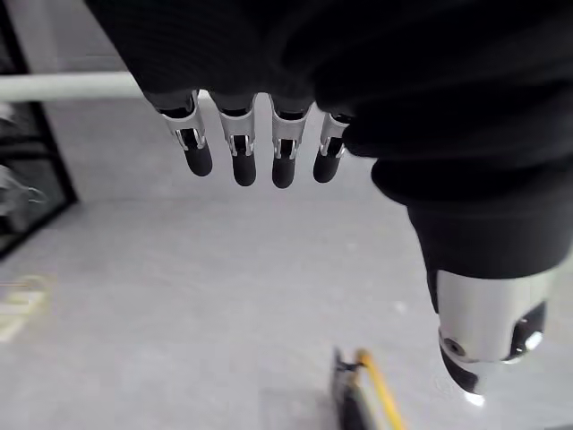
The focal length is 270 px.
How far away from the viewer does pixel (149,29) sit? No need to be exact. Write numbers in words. eight centimetres
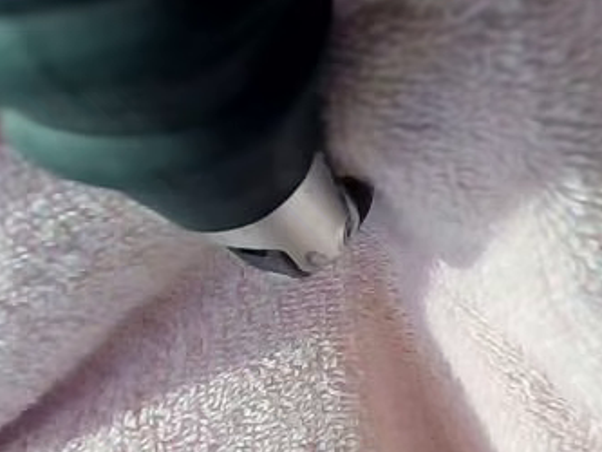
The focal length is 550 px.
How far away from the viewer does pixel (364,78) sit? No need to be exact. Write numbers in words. seven centimetres
